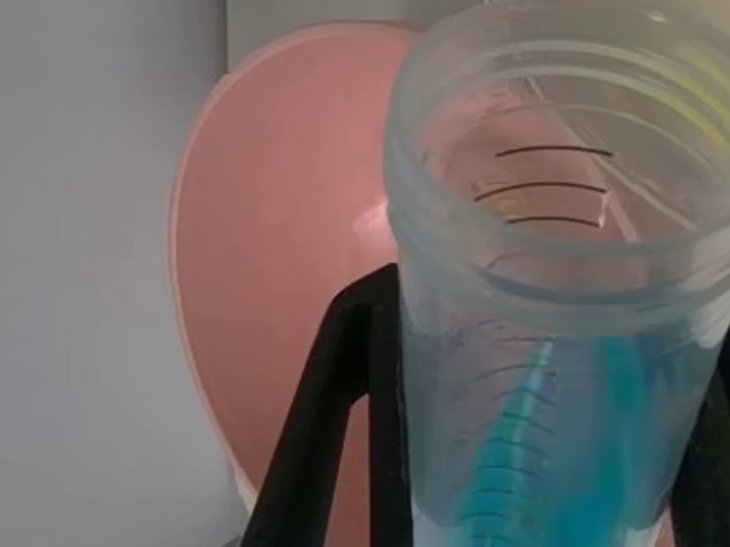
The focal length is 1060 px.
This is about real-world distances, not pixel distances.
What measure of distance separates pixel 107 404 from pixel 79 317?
0.038m

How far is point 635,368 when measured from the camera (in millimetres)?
94

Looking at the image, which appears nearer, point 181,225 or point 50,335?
point 181,225

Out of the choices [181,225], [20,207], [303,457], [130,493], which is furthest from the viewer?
[130,493]

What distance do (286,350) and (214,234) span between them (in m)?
0.041

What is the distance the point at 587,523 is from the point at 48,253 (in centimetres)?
25.3

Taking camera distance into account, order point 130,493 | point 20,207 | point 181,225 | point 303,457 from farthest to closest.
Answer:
point 130,493
point 20,207
point 181,225
point 303,457

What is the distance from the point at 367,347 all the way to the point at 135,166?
0.794 ft

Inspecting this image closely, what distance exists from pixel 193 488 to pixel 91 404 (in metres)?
0.074

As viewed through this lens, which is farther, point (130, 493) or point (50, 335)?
point (130, 493)

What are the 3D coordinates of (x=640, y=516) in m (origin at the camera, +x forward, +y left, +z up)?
(0.107, -0.029, -0.025)

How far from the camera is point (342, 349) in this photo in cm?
11.6

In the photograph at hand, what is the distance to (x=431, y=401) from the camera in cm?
10.7

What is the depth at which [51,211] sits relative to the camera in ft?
1.064

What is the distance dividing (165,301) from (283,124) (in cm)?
13.0

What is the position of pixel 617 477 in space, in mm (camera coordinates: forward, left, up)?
(102, -25, -20)

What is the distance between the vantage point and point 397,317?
11.7 centimetres

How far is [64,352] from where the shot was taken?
0.345m

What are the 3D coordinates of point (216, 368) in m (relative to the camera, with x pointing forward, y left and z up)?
(0.289, 0.039, -0.026)

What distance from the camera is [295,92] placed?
9.73 inches

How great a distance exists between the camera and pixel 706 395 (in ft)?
0.335

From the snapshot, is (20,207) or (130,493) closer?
(20,207)

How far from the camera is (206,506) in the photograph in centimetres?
42.7
